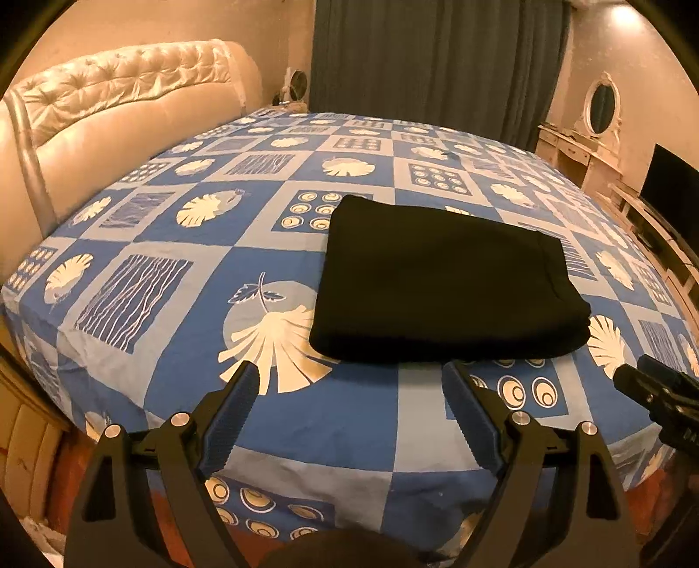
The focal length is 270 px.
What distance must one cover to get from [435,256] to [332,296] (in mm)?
113

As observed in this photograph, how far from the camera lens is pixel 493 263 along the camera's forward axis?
0.255 metres

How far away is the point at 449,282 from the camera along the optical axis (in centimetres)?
23.7

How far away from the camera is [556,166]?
6.045 ft

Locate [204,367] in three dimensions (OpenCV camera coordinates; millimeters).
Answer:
(-129, 67, 206)

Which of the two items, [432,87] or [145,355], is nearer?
[145,355]

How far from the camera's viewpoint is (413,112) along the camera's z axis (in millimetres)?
2278

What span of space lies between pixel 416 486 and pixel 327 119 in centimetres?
145.5

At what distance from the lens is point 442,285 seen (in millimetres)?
234

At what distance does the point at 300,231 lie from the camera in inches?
14.50

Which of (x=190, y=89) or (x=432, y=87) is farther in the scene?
(x=432, y=87)

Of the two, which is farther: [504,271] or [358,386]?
[504,271]

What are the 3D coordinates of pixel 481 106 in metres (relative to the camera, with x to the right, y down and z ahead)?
(1.390, -1.975, 2.082)

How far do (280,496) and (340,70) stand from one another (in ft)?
10.203

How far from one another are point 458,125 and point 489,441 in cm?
308.4

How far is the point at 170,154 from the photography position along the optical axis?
71.3cm

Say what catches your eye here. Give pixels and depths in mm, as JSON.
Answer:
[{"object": "pants", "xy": [446, 280], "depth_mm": 239}, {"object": "bed", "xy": [175, 245], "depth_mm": 336}]

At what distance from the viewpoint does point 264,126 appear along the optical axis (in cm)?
101.1
